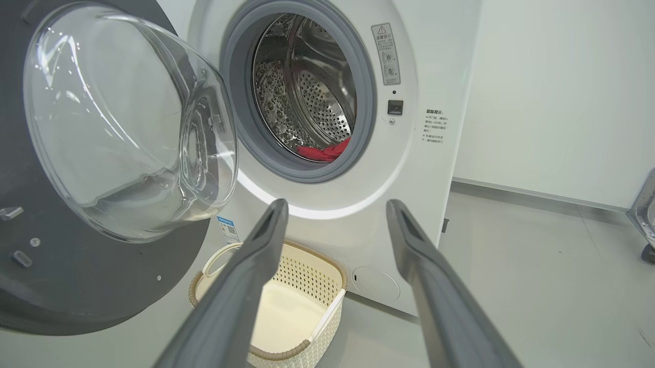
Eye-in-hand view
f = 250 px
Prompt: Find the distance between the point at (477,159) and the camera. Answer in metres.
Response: about 0.840m

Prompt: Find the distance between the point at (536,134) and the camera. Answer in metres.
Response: about 0.729m

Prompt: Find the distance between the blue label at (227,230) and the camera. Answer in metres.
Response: about 0.697m

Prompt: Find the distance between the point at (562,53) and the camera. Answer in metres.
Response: about 0.616m

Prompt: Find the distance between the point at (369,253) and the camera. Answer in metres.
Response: about 0.503m

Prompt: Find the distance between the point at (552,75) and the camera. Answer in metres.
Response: about 0.647m

